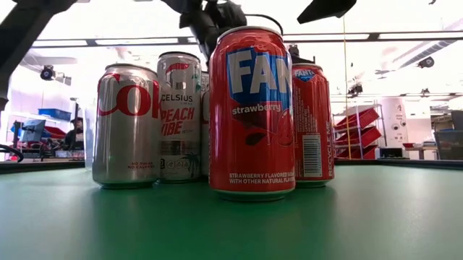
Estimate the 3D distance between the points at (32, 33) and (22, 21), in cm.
2.4
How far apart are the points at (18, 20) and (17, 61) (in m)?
0.069
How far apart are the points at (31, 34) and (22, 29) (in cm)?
2.1
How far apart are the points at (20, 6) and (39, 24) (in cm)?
3.5
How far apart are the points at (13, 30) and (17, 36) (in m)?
0.011
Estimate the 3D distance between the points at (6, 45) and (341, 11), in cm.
54.5
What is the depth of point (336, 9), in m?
0.350
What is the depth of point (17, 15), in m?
0.400
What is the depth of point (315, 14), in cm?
34.7
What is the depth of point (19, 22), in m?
0.400
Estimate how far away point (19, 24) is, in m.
0.400
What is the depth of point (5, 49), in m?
0.390
